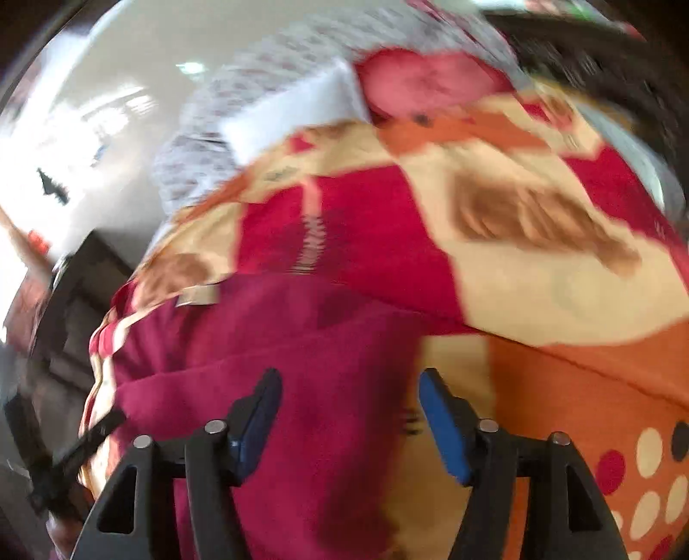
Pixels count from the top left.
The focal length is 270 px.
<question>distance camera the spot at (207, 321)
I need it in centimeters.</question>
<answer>Its depth is about 23.1 centimetres.</answer>
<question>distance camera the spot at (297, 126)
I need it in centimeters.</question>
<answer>Its depth is about 54.9 centimetres.</answer>
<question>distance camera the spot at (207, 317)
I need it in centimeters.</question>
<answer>Its depth is about 23.3 centimetres.</answer>
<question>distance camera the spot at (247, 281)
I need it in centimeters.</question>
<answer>Its depth is about 22.2 centimetres.</answer>
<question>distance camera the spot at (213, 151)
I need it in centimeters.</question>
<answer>Its depth is about 67.9 centimetres.</answer>
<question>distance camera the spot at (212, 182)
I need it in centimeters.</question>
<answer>Its depth is about 72.4 centimetres.</answer>
